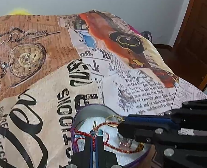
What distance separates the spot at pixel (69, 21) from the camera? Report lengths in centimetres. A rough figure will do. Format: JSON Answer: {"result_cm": 64}
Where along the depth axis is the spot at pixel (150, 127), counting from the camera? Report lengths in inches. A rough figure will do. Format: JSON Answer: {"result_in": 5}
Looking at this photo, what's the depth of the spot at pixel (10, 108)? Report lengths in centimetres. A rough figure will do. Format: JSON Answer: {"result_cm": 25}
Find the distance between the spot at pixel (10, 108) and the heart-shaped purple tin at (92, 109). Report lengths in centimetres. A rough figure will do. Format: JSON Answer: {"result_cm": 20}
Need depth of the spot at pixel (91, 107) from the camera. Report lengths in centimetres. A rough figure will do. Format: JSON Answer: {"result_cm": 18}
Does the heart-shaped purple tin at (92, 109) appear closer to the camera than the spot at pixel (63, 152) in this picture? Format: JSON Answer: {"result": false}
